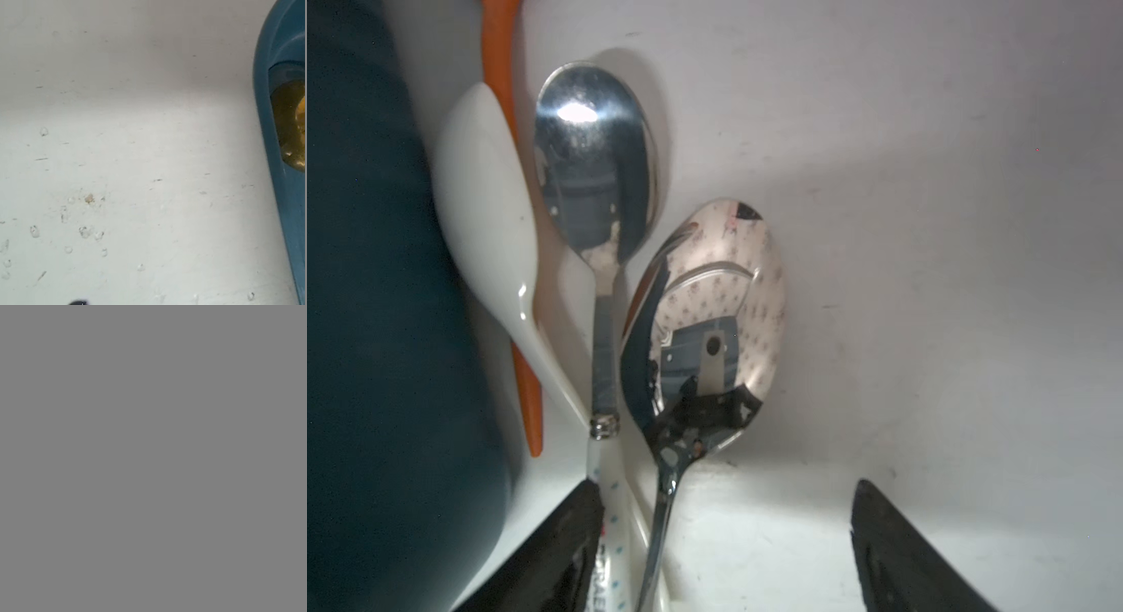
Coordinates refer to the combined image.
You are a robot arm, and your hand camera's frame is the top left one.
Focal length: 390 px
depth to point [67, 68] - 0.218 metres
depth to point [147, 85] - 0.216 metres
depth to point [73, 211] - 0.222 metres
depth to point [258, 54] - 0.147 metres
depth to point [245, 263] - 0.218 metres
